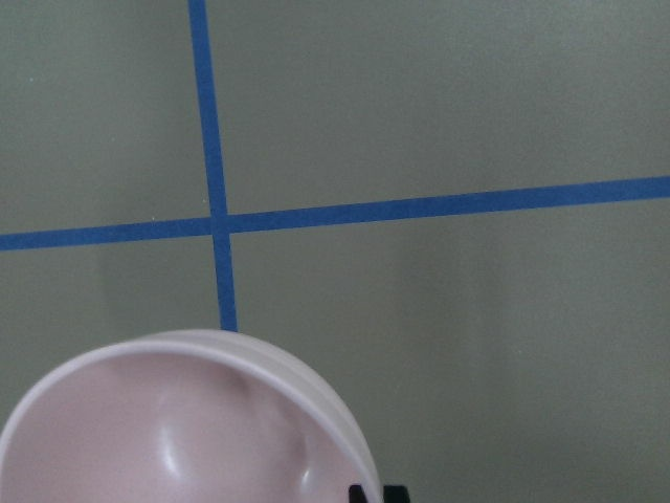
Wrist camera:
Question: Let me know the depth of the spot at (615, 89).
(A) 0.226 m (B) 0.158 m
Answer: A

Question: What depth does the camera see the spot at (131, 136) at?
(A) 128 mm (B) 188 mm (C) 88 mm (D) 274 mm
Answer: D

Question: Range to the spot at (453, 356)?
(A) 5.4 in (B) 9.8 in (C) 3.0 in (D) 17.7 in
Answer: B

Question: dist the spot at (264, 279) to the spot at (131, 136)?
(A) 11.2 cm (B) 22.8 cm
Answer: A

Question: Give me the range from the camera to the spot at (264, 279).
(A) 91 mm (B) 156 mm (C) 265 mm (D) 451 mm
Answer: C

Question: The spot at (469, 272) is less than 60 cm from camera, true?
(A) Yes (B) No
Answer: A

